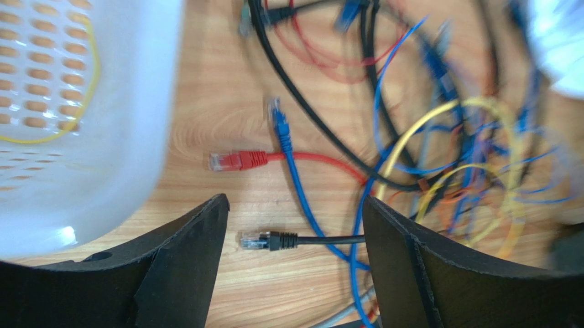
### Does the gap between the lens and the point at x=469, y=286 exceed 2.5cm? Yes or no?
Yes.

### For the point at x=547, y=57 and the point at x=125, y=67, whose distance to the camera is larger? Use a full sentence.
Of the point at x=547, y=57 and the point at x=125, y=67, the one farther from the camera is the point at x=547, y=57.

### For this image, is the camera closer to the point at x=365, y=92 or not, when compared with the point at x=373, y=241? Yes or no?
No.

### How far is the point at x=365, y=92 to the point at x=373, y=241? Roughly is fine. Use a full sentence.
The distance separating the point at x=365, y=92 and the point at x=373, y=241 is roughly 18cm.

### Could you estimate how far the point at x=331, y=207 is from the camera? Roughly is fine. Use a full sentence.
The point at x=331, y=207 sits 26cm from the camera.

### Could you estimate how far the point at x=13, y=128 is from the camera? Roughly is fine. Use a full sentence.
Measured from the camera, the point at x=13, y=128 is 17cm away.

